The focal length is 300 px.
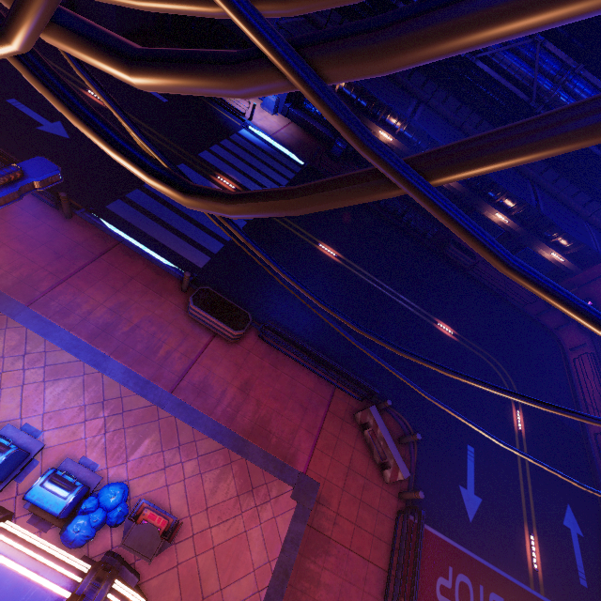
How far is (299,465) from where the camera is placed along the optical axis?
977 centimetres

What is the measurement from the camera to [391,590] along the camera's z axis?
895cm

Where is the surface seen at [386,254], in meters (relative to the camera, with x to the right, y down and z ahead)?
(5.31, -2.82, 18.58)

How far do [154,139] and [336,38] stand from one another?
1792cm

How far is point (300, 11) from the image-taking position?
1742 millimetres

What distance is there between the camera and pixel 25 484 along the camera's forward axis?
7.09 m

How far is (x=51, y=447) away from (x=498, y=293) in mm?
24913

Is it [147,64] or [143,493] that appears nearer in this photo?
[147,64]

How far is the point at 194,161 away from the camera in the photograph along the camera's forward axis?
16.0 m

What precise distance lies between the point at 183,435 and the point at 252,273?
7.05 m

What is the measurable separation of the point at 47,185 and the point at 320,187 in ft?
9.41

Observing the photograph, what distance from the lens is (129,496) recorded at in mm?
7707

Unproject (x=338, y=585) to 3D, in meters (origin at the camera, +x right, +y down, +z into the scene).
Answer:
(1.07, 8.05, 8.49)

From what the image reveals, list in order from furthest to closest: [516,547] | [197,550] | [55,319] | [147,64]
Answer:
[516,547] > [55,319] > [197,550] > [147,64]

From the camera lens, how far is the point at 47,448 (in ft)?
24.8

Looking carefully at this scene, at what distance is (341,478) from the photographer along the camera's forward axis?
10102 millimetres

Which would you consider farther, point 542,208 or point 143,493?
point 542,208

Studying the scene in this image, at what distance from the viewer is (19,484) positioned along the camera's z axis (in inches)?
277

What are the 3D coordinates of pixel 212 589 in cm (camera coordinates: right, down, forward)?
(-217, 713, 742)

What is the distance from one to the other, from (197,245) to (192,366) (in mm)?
5584

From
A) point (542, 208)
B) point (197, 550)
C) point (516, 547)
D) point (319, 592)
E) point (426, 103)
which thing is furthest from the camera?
point (426, 103)

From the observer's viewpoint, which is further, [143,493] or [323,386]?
[323,386]

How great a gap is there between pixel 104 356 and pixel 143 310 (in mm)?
1921
